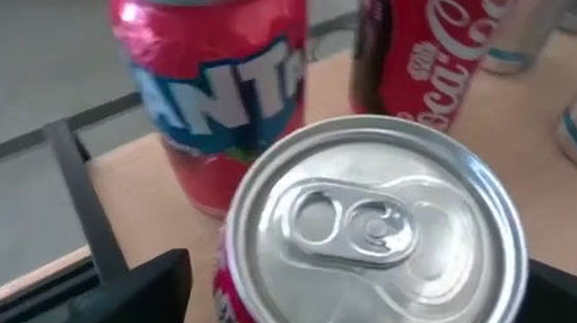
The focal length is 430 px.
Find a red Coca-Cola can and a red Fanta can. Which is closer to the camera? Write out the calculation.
Red Coca-Cola can: pixel (373, 269), depth ≈ 8.0 cm
Red Fanta can: pixel (210, 79), depth ≈ 12.9 cm
Comparison: 8.0 < 12.9
Answer: red Coca-Cola can
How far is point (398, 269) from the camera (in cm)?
8.1
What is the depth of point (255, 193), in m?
0.09
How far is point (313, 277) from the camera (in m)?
0.08
